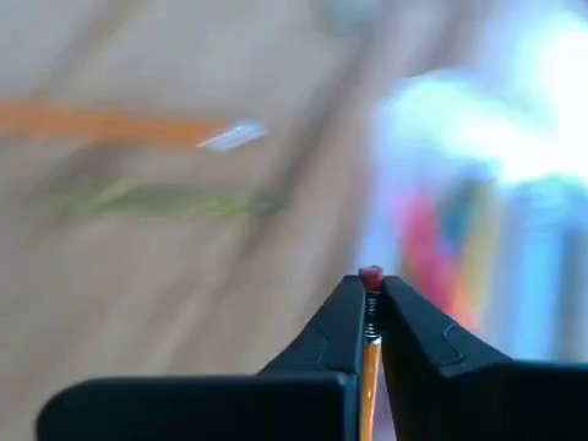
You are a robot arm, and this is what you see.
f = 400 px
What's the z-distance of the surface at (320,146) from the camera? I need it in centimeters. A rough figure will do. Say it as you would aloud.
Twenty-one centimetres.
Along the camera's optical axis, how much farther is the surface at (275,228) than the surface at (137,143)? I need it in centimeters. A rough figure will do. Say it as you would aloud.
Three centimetres.
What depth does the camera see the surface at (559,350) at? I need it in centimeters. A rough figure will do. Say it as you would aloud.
Thirty-one centimetres.
